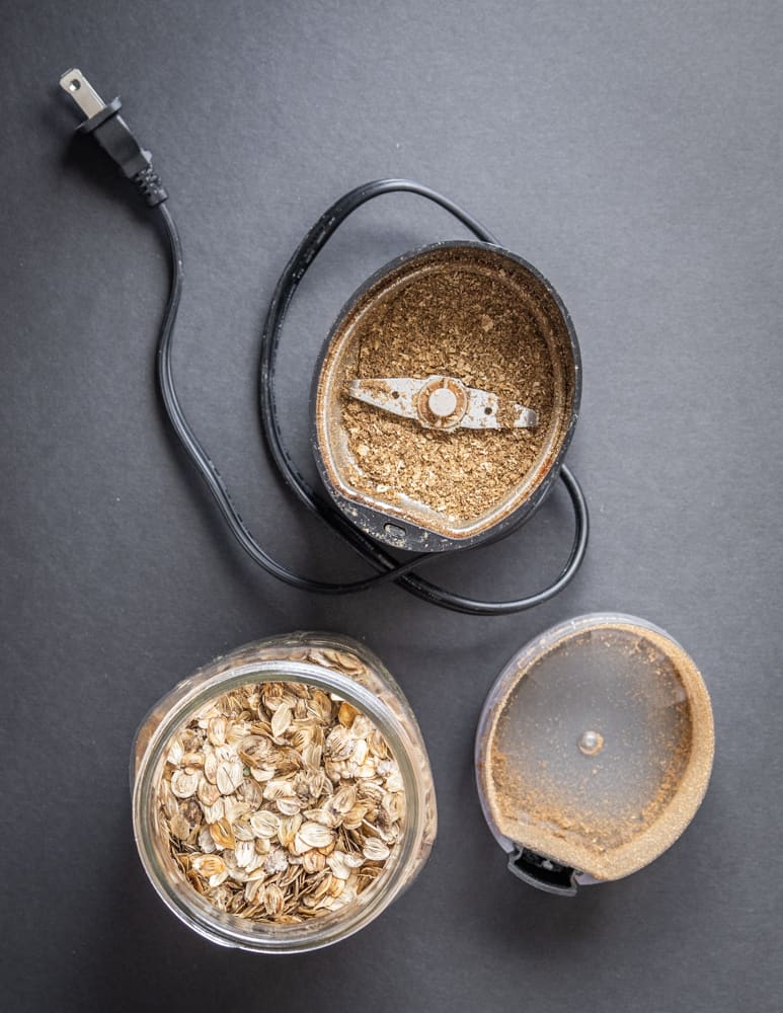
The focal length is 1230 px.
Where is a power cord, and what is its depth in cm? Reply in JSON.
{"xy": [270, 340], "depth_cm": 42.0}
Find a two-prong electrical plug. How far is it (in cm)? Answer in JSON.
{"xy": [114, 136], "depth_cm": 41.5}
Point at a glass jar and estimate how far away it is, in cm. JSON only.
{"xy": [340, 682], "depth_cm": 37.6}
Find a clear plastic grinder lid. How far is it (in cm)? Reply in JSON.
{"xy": [594, 750], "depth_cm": 43.4}
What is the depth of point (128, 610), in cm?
43.9
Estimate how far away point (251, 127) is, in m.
0.43
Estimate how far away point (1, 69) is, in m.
0.43
